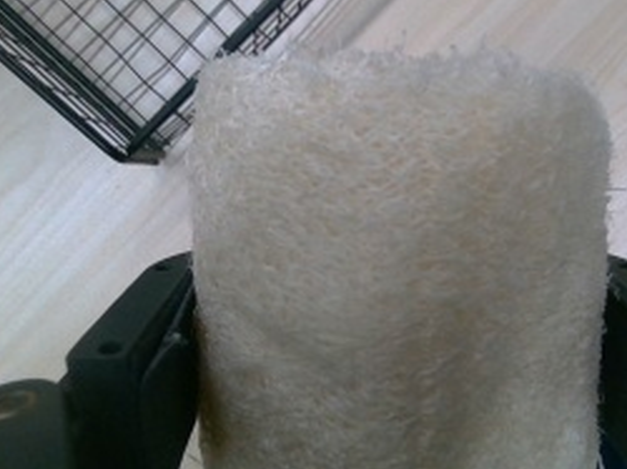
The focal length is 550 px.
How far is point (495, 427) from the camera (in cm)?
7.4
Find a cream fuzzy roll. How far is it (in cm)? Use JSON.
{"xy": [400, 174], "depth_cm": 6.4}
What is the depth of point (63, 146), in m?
0.24
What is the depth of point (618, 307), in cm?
8.1
